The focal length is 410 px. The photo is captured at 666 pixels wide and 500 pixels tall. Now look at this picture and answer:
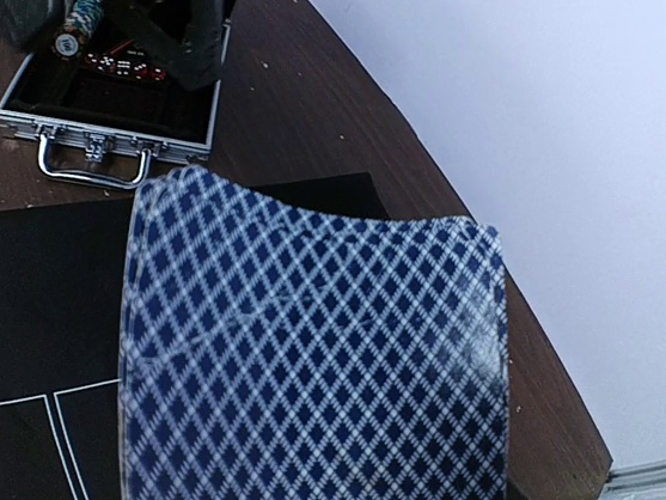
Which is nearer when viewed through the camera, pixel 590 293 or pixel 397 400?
pixel 397 400

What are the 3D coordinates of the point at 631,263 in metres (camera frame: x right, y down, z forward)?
(0.360, 0.019, 0.398)

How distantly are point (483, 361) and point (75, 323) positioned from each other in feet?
0.941

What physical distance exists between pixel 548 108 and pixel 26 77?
0.567 m

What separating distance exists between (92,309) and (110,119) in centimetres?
15.8

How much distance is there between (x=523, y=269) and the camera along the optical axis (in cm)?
51.0

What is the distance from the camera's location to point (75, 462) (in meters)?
0.212

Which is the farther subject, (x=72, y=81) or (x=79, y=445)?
(x=72, y=81)

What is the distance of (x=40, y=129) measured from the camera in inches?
10.72

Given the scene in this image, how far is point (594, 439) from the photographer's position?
18.09 inches

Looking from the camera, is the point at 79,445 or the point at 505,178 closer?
the point at 79,445

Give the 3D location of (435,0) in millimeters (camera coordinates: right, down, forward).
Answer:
(138, -342, 472)

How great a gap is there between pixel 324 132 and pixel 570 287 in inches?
14.68

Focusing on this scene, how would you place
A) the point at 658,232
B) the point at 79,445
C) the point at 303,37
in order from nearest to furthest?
the point at 79,445 < the point at 658,232 < the point at 303,37

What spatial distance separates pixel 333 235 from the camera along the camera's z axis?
6.7 centimetres

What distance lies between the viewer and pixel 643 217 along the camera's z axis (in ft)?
1.222

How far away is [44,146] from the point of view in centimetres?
27.6

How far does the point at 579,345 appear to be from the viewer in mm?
476

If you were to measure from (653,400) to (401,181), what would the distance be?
1.526 feet

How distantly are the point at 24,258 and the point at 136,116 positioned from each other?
0.172 metres

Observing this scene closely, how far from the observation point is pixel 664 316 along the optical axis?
37.9 centimetres

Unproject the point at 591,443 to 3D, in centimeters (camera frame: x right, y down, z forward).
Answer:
(36.3, 27.9, 45.1)

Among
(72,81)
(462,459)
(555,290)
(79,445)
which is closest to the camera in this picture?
(462,459)
